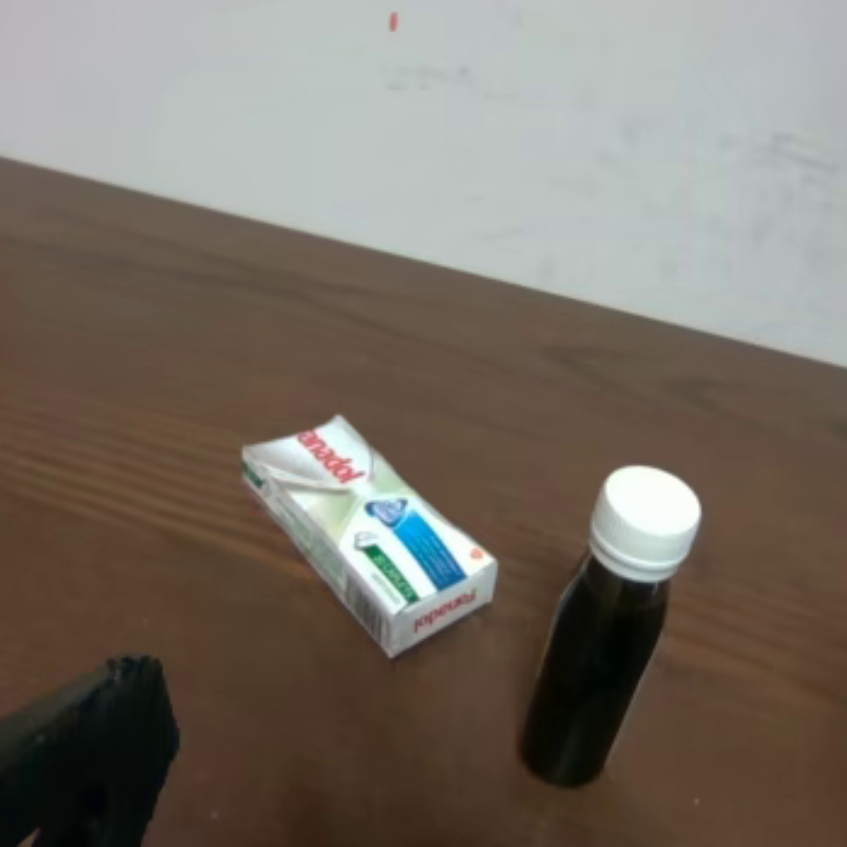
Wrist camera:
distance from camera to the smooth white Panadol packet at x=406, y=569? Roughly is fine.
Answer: Roughly 29 centimetres from the viewpoint.
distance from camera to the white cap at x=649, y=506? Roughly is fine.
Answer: Roughly 22 centimetres from the viewpoint.
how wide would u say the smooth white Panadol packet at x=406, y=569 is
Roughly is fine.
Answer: Approximately 5 centimetres.
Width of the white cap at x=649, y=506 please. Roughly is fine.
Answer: I'd estimate 3 centimetres.
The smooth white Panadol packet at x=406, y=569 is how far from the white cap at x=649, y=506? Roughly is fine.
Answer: My estimate is 11 centimetres.
